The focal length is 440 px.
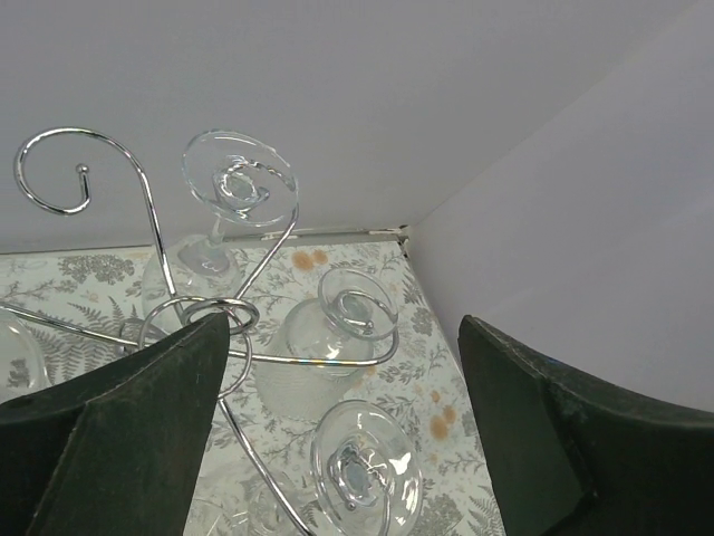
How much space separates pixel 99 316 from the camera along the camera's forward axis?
50.5 centimetres

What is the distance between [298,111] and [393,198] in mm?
337

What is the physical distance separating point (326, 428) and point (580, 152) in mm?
667

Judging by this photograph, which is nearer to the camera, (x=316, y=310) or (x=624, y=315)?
(x=316, y=310)

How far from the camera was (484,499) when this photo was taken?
27.60 inches

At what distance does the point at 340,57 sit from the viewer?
0.447 m

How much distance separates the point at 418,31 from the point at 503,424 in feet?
1.491

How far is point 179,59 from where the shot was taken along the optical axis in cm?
37.4

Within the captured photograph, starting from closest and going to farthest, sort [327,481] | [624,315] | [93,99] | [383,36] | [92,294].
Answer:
[327,481]
[93,99]
[383,36]
[92,294]
[624,315]

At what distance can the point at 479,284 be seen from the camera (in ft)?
2.735

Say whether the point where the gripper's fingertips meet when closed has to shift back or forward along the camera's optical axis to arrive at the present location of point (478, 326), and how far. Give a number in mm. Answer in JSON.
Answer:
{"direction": "back", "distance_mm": 19}

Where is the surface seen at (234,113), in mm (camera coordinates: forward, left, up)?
(458, 119, 167)

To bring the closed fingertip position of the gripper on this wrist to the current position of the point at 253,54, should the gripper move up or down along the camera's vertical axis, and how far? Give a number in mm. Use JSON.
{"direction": "up", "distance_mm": 219}

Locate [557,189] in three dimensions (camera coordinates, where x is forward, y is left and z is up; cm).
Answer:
(72.1, -34.6, 13.7)

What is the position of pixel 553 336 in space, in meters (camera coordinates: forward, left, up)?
(0.729, -0.345, -0.108)

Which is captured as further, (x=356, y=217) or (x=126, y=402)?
(x=356, y=217)

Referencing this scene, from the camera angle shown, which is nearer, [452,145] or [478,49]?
[478,49]

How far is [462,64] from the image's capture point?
530 mm

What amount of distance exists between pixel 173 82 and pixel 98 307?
27.7 cm

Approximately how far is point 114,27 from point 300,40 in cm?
15.8

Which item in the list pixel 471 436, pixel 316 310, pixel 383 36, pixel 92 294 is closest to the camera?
pixel 316 310

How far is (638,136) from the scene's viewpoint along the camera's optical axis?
0.630 metres

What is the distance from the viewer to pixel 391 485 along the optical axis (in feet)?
0.723

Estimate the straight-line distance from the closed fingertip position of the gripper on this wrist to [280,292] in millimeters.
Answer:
531

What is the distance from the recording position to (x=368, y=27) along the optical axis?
426 mm

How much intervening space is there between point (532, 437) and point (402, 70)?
490 mm

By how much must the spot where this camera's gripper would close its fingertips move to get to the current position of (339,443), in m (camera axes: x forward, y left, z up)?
(0.065, 0.003, -0.066)
